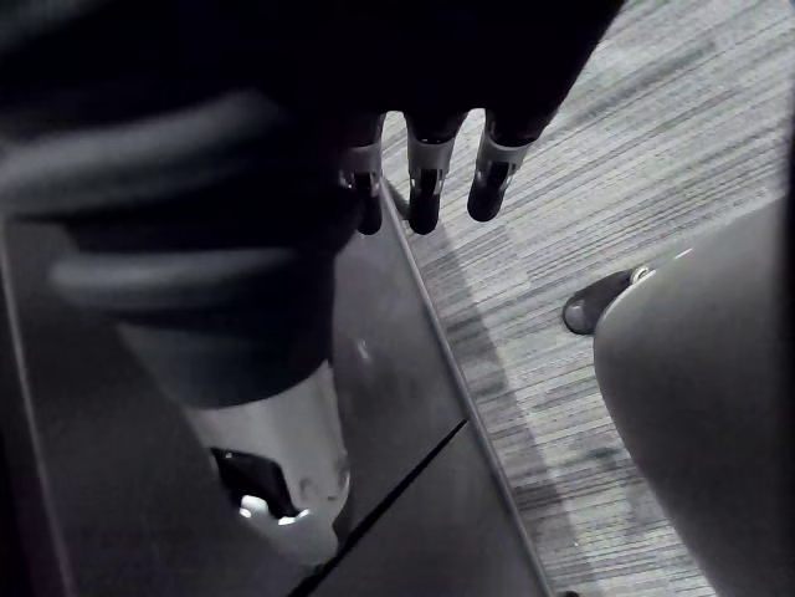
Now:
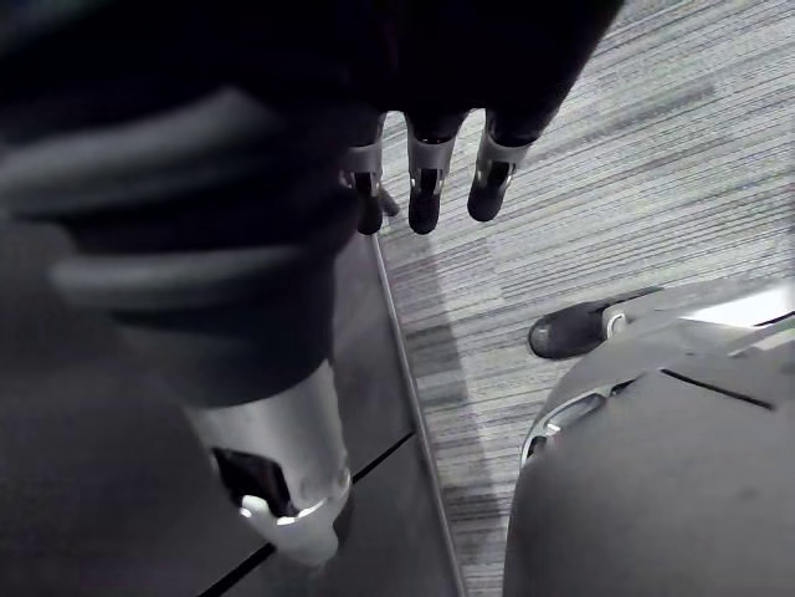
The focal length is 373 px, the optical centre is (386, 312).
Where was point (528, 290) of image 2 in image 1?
[555, 270]
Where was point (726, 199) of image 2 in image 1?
[744, 149]
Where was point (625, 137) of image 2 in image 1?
[632, 105]
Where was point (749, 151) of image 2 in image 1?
[760, 98]
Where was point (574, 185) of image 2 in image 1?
[586, 160]
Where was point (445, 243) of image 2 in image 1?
[464, 237]
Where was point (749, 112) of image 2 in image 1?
[754, 61]
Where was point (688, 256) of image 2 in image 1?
[715, 212]
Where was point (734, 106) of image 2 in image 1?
[738, 57]
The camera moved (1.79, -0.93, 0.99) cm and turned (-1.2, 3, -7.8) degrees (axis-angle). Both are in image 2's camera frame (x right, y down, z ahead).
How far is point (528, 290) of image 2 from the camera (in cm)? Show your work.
In image 1: (555, 270)
Lens distortion: small
Without the rotation = (555, 270) rotated by (1.2, -3, 7.8) degrees = (537, 285)
Shift in x = 537 - 528 = 9 px, too small to triangulate
Depth by eye ~ 59.1 cm
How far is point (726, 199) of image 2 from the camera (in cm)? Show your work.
In image 1: (744, 149)
Lens distortion: too large to triangulate
Depth by eye ~ 49.9 cm
